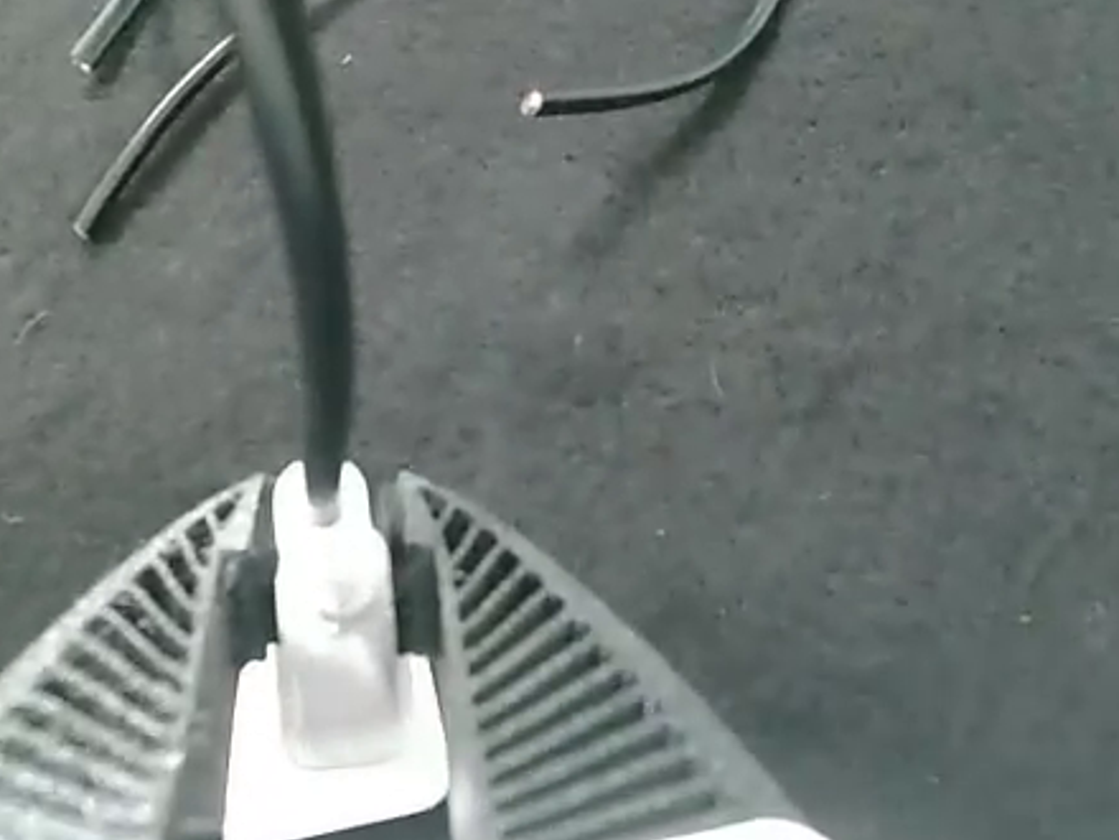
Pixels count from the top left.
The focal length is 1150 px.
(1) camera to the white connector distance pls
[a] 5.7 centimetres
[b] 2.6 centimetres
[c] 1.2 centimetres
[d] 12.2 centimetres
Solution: d
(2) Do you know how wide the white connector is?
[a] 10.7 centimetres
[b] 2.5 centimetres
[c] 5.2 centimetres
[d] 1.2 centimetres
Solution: d
